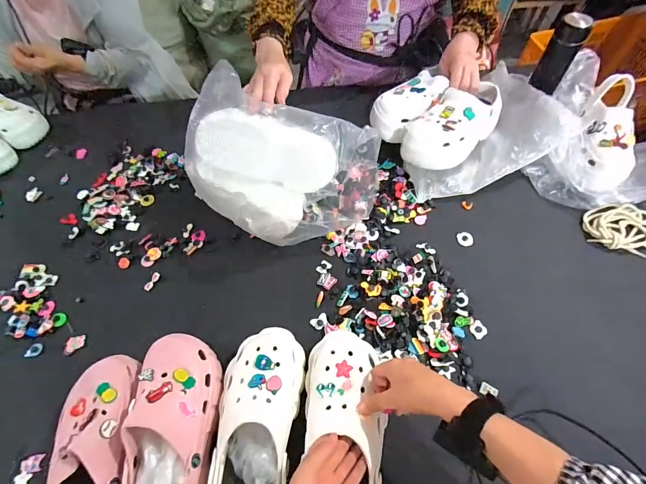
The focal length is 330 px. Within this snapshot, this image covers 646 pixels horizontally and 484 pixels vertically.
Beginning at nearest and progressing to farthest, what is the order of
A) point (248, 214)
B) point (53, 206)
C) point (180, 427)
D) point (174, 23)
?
1. point (180, 427)
2. point (248, 214)
3. point (53, 206)
4. point (174, 23)

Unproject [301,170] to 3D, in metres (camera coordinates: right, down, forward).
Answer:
(-0.041, -0.134, 0.624)

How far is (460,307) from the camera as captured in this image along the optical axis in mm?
574

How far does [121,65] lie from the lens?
3.133 feet

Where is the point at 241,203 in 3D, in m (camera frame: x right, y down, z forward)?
(-0.134, -0.063, 0.542)

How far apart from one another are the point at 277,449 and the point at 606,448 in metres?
0.435

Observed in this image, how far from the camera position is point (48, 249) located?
688 millimetres

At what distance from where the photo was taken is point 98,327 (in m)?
0.596

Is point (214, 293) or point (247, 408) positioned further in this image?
point (214, 293)

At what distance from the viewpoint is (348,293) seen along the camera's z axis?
0.605m

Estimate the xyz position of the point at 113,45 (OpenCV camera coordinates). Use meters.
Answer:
(-0.601, -0.564, 0.949)

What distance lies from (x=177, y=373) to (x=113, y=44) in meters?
0.975

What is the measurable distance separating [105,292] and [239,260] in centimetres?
25.2

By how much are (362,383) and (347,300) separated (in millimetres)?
161

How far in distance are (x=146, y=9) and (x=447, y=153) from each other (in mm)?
2099

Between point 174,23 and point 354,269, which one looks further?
point 174,23

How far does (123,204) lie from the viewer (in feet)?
2.365

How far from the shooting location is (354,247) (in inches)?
25.46

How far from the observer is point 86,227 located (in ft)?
2.283

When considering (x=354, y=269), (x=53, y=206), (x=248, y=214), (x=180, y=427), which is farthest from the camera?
(x=53, y=206)

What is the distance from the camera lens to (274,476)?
0.410 m

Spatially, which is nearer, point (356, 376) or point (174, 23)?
point (356, 376)

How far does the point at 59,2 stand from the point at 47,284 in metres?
0.786
